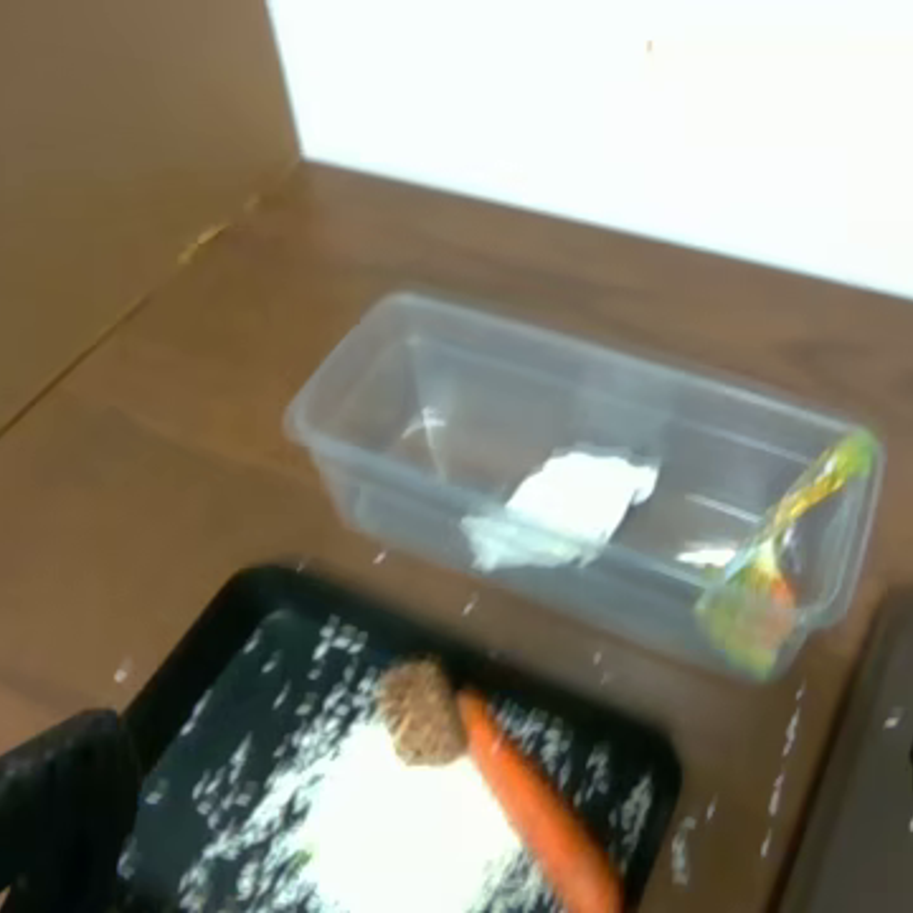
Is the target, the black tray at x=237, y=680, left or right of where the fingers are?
left

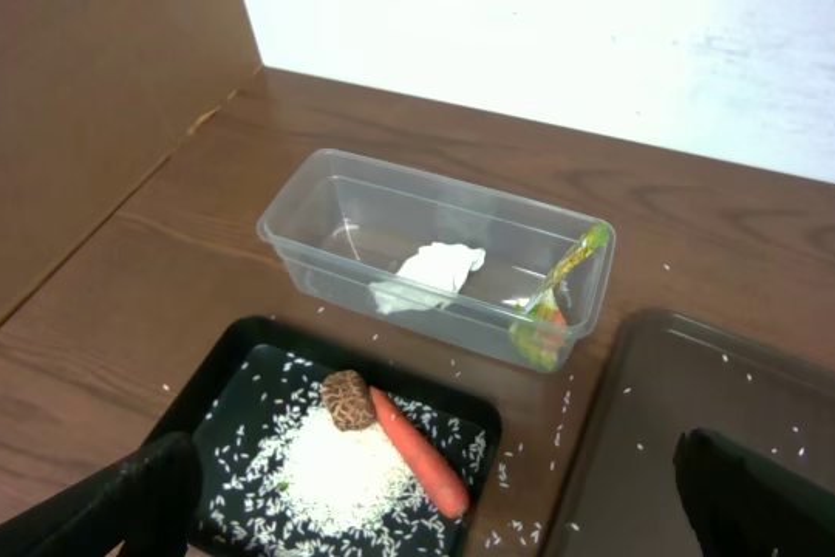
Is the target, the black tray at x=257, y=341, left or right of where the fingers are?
left

